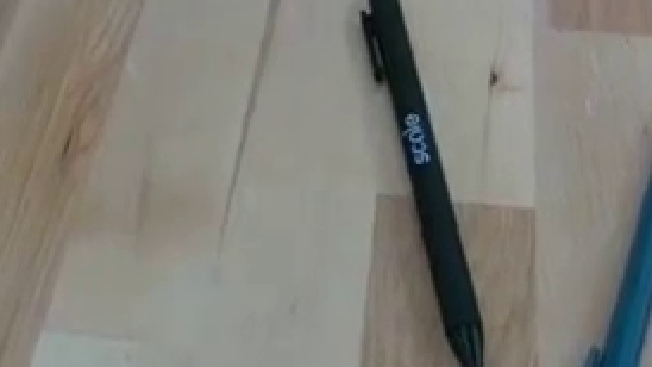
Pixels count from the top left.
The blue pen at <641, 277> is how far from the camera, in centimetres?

21.5 cm

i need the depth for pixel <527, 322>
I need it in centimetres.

21.2 cm

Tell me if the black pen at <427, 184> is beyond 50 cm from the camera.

no

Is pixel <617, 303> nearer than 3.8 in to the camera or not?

no

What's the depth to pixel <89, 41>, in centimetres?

27.0 cm

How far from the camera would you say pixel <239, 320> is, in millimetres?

210 mm

